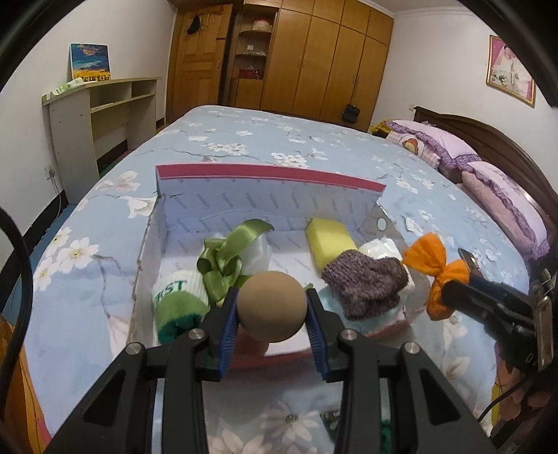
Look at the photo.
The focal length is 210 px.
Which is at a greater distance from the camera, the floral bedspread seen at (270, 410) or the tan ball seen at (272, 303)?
the floral bedspread
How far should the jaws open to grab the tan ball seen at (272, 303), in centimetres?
3.4 centimetres
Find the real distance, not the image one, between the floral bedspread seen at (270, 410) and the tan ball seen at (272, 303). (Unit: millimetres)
107 millimetres
